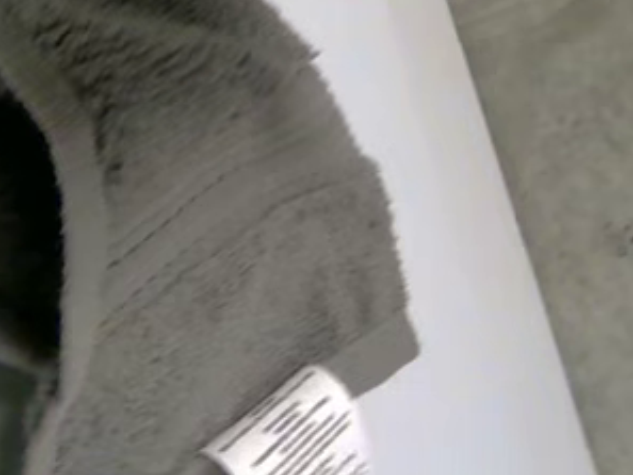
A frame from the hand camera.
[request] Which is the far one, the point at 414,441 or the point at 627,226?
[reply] point at 627,226
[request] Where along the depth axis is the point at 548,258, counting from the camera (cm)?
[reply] 66.4
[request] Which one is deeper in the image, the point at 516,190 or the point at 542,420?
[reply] point at 516,190
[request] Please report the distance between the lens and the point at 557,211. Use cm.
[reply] 66.1
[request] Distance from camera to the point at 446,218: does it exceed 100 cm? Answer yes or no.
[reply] no
